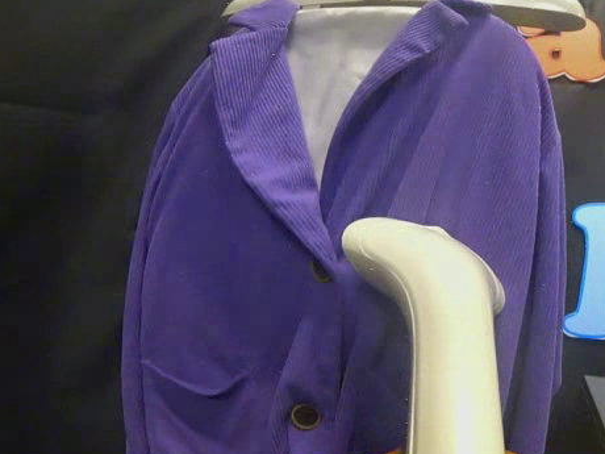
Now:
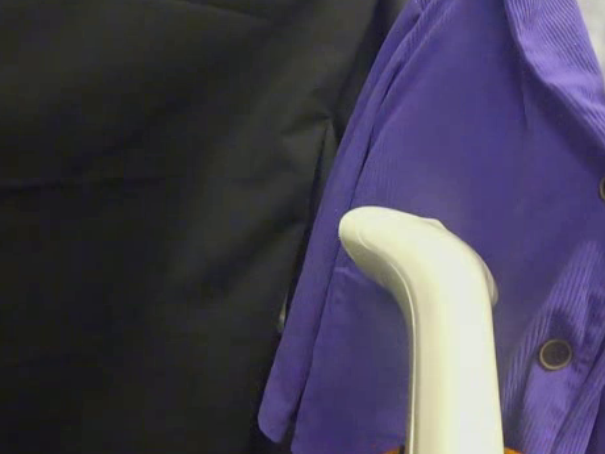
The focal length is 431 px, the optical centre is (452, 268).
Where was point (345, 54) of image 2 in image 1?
hidden
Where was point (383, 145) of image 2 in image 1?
[153, 258]
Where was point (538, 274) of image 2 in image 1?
[280, 348]
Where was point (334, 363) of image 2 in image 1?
[161, 439]
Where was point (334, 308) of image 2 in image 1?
[149, 393]
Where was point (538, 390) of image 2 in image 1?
[300, 446]
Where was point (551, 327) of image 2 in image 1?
[291, 396]
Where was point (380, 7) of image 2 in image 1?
hidden
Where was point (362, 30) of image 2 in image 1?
hidden
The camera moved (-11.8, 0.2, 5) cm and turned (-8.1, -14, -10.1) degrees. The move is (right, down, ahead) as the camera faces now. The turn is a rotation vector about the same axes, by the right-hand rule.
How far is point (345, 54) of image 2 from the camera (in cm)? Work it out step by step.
Match in image 1: hidden, so can't triangulate
Depth ≈ 79.2 cm
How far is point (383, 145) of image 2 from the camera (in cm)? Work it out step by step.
Match in image 1: (153, 258)
Lens distortion: too large to triangulate
Depth ≈ 32.0 cm
